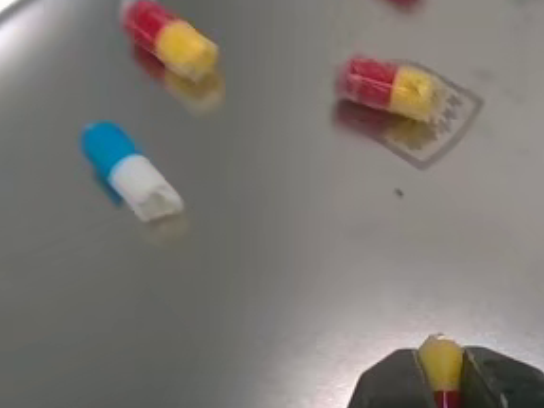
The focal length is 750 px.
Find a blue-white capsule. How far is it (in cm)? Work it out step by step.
Position in the image: (108, 148)
Endpoints: (88, 127), (165, 216)
Span in the image = sqrt((165 - 88)^2 + (216 - 127)^2) = 118 px
Physical span ≈ 2.0 cm
Distance = focal length * physical span / span in the image = 750 * 2.0 / 118 = 12.7 cm
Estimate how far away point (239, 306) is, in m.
0.12
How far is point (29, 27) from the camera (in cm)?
14.2
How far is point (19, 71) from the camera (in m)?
0.14
